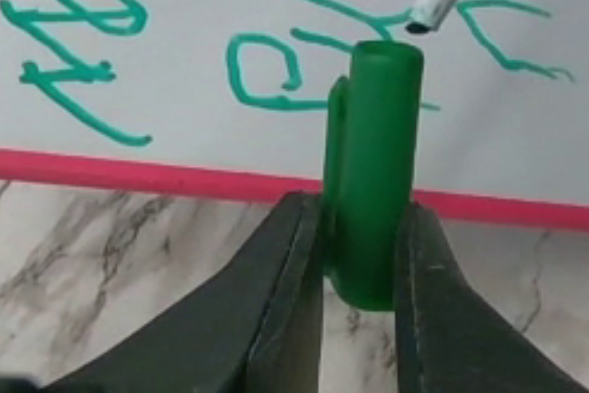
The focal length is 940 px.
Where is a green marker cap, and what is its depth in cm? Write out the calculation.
Pixel: (372, 104)
Opposite edges: (354, 306), (380, 41)
Apparent size = sqrt((380 - 354)**2 + (306 - 41)**2) = 266 px
Real size ~ 4.2 cm
Distance from the camera = focal length * real size / apparent size = 940 * 4.2 / 266 = 14.8 cm
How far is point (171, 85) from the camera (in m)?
0.246
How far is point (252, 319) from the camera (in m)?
0.097
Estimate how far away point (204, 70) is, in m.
0.252
